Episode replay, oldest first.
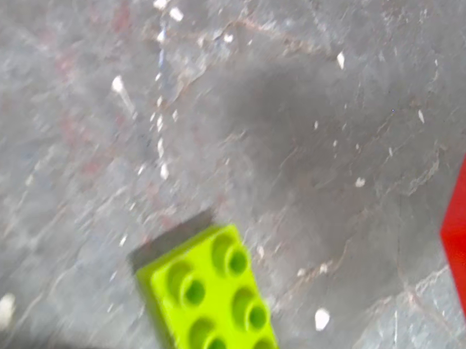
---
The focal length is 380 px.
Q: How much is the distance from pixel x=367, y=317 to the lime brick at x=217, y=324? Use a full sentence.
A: The vector from pixel x=367, y=317 to the lime brick at x=217, y=324 has a length of 3.3 inches.
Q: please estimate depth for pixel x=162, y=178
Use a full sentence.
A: Pixel x=162, y=178 appears at a camera distance of 4.3 inches.
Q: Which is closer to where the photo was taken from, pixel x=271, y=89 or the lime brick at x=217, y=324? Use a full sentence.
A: Measured from the camera, the closer of pixel x=271, y=89 and the lime brick at x=217, y=324 is the lime brick at x=217, y=324.
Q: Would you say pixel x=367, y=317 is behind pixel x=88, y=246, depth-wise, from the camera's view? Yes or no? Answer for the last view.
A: Yes
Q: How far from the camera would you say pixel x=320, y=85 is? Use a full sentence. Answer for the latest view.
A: The camera sees pixel x=320, y=85 at a depth of 6.5 inches.
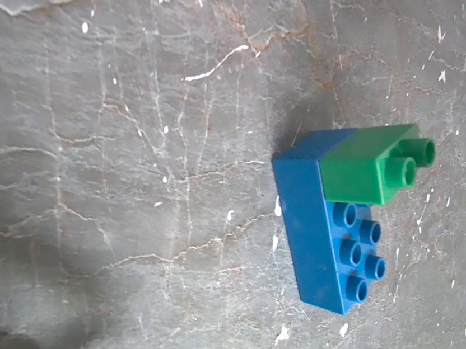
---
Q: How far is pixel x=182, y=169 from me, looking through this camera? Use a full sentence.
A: The camera is separated from pixel x=182, y=169 by 4.9 inches.
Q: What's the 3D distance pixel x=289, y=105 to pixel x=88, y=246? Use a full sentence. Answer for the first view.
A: The straight-line distance between pixel x=289, y=105 and pixel x=88, y=246 is 3.6 inches.
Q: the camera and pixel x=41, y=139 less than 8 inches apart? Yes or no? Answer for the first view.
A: Yes
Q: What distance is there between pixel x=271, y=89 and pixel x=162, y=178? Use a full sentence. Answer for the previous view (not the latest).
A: A string stretched from pixel x=271, y=89 to pixel x=162, y=178 would measure 2.2 inches.
